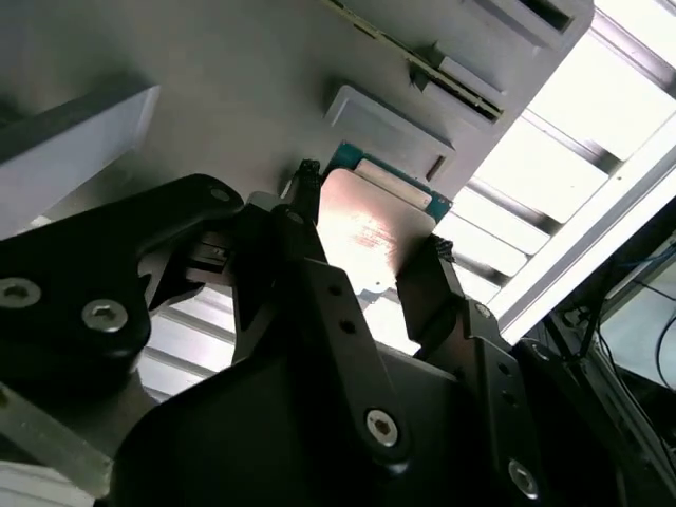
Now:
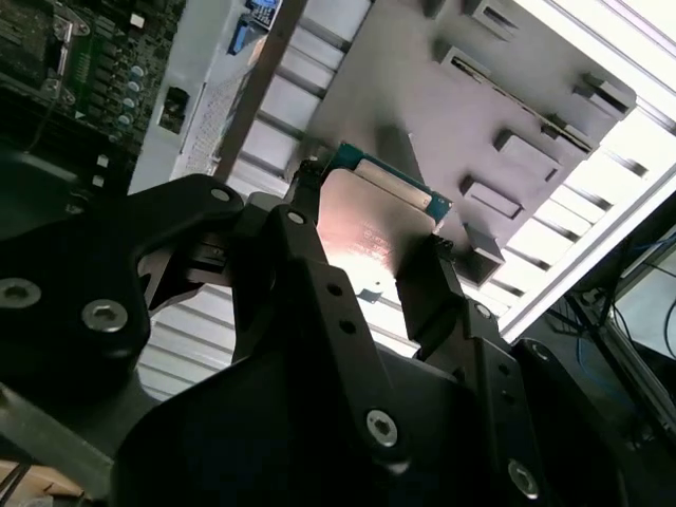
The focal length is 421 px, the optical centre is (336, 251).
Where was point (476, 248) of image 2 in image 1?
hidden
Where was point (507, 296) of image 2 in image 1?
hidden
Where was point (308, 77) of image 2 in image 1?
out of view
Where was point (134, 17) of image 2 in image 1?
out of view
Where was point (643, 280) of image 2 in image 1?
[632, 300]
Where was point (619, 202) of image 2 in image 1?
[574, 219]
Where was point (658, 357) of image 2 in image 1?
[648, 384]
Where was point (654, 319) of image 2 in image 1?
[644, 343]
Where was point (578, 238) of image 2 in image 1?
[508, 278]
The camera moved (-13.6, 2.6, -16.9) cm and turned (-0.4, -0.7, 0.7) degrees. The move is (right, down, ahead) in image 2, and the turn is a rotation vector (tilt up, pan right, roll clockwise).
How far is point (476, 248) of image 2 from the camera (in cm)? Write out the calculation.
Same point in image 1: hidden, so can't triangulate
Estimated depth ≈ 36.3 cm
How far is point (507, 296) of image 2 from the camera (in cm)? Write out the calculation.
Same point in image 1: hidden, so can't triangulate
Estimated depth ≈ 45.0 cm
